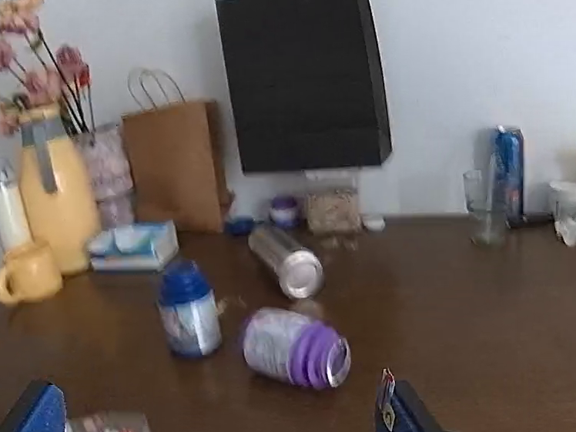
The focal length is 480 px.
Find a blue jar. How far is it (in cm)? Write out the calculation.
Position in the image: (186, 297)
Endpoints: (174, 262), (201, 356)
Size in pixels = √((201 - 174)² + (356 - 262)²) = 98 px
True size ≈ 10.9 cm
Depth = focal length × true size / size in pixels = 480 × 10.9 / 98 = 53.4 cm
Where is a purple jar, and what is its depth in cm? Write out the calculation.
Position in the image: (297, 349)
Endpoints: (243, 331), (350, 366)
Size in pixels = √((350 - 243)² + (366 - 331)²) = 113 px
True size ≈ 10.8 cm
Depth = focal length × true size / size in pixels = 480 × 10.8 / 113 = 45.9 cm
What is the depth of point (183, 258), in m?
0.83
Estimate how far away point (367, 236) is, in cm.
79.4
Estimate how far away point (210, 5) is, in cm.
83.8
